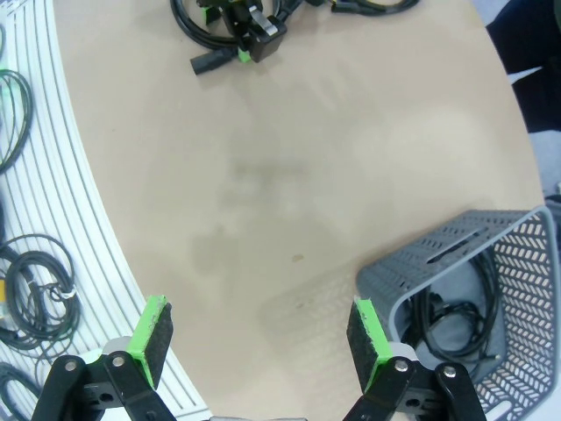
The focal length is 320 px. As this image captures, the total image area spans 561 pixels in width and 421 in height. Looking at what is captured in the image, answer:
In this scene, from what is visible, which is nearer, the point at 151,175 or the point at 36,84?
the point at 151,175

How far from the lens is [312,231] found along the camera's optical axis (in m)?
0.36

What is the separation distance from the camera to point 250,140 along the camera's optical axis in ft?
1.14

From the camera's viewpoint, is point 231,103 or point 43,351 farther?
point 43,351

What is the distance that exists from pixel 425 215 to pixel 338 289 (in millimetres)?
143

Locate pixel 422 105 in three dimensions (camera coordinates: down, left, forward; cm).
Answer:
(-14.2, -18.0, 36.0)

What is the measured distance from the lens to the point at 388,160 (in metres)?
0.36

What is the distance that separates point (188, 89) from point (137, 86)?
0.213 ft

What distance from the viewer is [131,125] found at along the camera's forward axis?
0.34 metres

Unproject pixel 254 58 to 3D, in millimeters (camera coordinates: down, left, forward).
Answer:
(-166, 27, 304)

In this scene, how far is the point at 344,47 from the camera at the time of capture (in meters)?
0.35

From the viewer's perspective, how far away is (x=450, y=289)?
380 mm

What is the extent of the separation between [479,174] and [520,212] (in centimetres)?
12.2

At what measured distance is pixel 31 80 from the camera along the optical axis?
0.44m

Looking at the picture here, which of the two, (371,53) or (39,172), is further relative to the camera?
(39,172)

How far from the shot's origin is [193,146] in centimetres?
34.4

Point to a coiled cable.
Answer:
(451, 307)

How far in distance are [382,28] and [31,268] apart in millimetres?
710
